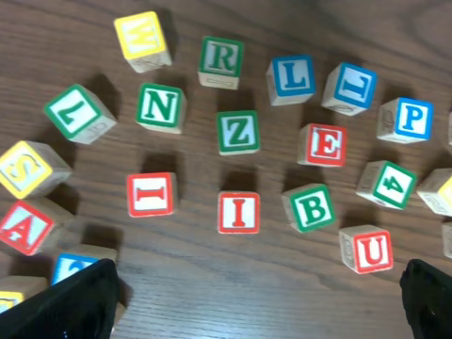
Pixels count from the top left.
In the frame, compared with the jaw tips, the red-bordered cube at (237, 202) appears higher.
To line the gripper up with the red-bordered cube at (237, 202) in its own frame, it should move 1.4 cm to the left and 4.9 cm down.
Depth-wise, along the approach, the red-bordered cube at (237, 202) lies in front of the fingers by 12.0 cm.
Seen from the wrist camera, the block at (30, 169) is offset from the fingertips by 15.6 cm to the left.
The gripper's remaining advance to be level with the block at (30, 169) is 11.6 cm.
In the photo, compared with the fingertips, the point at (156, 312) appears lower.
